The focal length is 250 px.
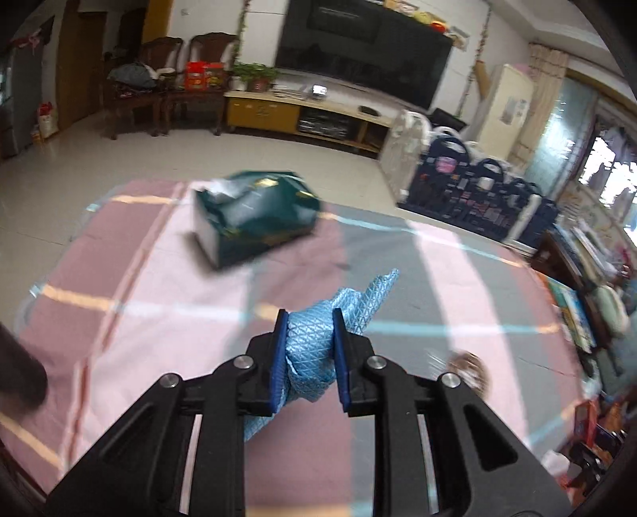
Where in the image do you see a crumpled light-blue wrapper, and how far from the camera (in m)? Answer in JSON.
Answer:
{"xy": [311, 358], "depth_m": 0.108}

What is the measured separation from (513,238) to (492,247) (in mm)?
1763

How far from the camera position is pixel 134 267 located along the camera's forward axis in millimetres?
254

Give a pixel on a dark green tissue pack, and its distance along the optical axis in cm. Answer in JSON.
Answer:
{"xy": [255, 217], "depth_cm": 27.3}

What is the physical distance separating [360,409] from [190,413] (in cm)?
5.4

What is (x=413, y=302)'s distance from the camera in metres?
0.32

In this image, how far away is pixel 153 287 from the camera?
0.24m

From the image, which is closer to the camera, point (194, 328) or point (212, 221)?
point (194, 328)

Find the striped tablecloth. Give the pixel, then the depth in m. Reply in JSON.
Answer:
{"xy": [159, 318], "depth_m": 0.214}

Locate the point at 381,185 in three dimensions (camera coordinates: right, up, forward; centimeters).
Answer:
(57.0, 54.6, 178.5)

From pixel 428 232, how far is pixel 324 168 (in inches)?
57.14

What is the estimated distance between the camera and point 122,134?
177.4cm

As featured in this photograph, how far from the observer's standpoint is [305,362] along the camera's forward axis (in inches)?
4.23

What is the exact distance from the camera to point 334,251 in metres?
0.35

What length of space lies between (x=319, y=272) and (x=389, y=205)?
1429 mm

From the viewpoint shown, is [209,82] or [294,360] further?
[209,82]

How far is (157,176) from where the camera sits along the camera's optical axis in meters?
1.31

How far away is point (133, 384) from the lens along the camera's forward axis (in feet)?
0.53

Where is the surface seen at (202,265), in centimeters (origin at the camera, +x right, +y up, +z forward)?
(-13.0, -1.2, 28.2)

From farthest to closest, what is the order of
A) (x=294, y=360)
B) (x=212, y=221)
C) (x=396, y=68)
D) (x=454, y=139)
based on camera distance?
(x=396, y=68) > (x=454, y=139) > (x=212, y=221) > (x=294, y=360)
